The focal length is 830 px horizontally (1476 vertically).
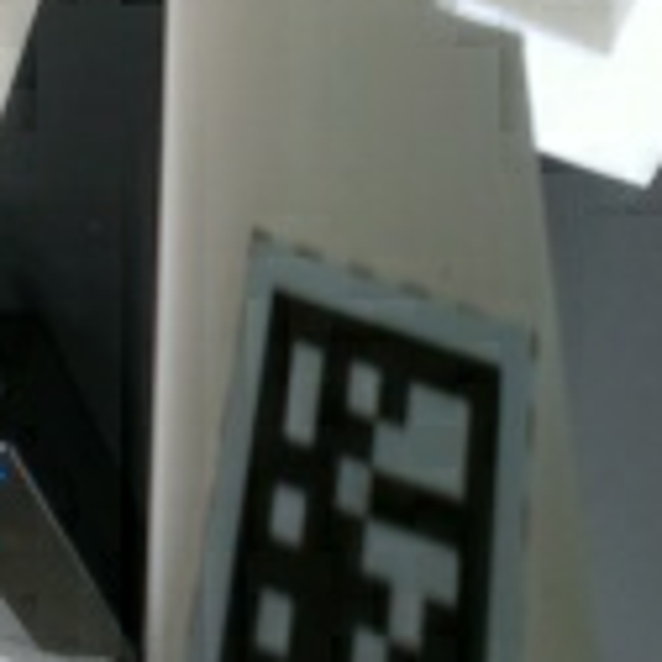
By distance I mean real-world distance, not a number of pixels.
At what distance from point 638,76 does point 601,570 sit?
0.201 meters

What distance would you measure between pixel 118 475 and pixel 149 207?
11.3 centimetres

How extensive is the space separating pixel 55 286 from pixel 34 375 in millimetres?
23

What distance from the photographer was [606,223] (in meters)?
0.243

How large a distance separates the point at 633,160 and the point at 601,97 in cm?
1.4

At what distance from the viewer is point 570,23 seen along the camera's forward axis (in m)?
0.175

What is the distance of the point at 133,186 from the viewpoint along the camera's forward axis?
10.28 inches

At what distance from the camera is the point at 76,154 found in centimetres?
25.7

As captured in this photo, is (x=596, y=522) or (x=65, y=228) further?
(x=596, y=522)

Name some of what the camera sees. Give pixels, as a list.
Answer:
- held leg (359,449)

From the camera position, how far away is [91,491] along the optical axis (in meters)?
0.339

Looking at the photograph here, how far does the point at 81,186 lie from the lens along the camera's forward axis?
10.40 inches

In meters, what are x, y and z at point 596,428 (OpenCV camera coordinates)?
(0.093, 0.019, 0.297)

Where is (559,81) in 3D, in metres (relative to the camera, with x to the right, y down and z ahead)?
(0.048, -0.030, 0.178)

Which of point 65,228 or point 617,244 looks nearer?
point 617,244

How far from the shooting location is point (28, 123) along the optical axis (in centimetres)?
25.2

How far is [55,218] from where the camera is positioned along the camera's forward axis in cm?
27.4

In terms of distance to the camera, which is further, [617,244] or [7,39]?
[617,244]
